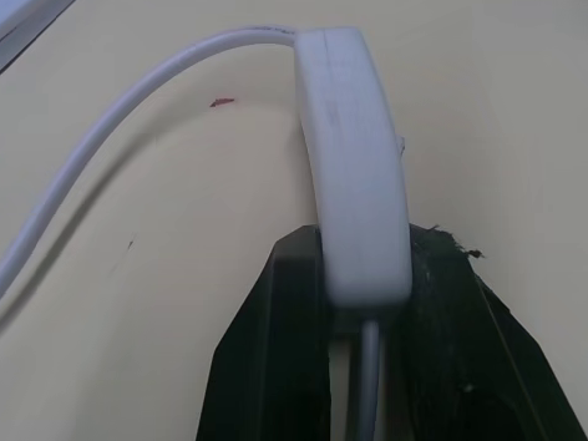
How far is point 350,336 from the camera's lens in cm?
8.8

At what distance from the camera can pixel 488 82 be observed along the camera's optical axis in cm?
12.2

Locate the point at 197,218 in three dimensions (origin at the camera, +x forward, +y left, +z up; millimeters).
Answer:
(112, 22, 1)

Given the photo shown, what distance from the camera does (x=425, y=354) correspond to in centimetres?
7.2

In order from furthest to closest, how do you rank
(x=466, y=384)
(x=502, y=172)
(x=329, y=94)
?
1. (x=502, y=172)
2. (x=329, y=94)
3. (x=466, y=384)

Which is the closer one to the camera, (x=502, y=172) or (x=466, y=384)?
(x=466, y=384)

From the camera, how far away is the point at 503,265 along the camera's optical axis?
0.317 ft

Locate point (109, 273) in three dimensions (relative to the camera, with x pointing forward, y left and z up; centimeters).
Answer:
(10.9, 4.0, -1.1)

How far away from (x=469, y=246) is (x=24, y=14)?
0.474 feet

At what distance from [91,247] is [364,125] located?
2.71 inches

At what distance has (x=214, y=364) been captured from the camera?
6.8cm

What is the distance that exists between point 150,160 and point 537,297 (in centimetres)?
9.2

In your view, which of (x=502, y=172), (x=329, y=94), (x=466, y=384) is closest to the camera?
(x=466, y=384)

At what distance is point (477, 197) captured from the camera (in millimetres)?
106

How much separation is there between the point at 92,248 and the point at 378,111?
7.1 cm

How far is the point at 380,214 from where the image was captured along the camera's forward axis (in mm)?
75

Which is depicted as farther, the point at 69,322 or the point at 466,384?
the point at 69,322

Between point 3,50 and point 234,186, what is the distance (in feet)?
0.300

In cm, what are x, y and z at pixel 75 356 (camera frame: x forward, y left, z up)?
(10.1, 4.4, -2.7)

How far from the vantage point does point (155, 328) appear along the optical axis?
10.1 cm

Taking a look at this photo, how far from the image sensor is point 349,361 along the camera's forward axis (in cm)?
8.8

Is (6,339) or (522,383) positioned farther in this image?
(6,339)
